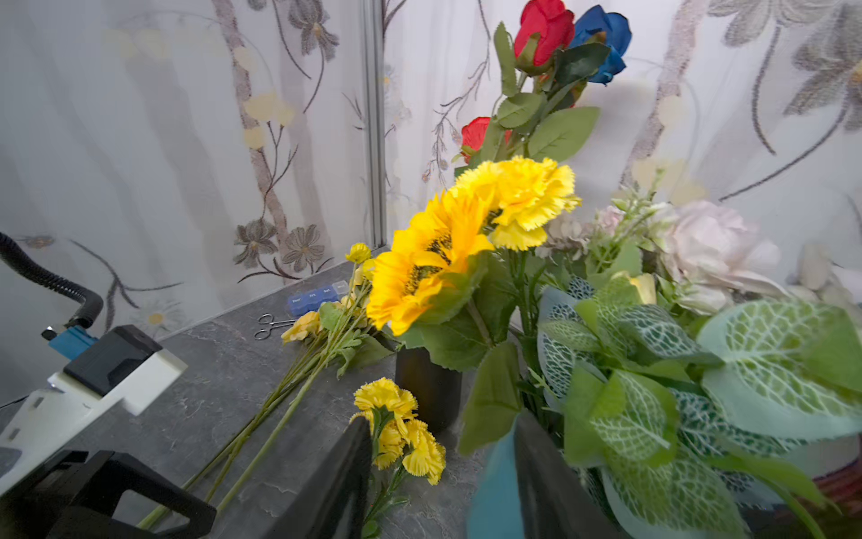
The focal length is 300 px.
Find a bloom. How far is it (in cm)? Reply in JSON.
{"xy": [546, 17], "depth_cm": 27.4}
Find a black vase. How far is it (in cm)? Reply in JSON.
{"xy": [432, 382], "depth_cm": 35.9}
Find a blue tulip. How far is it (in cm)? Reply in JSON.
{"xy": [597, 21], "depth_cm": 29.4}
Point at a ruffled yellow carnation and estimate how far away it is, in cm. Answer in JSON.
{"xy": [528, 187], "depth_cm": 15.5}
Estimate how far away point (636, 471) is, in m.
0.13
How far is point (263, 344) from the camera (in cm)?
54.0
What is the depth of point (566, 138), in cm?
29.7
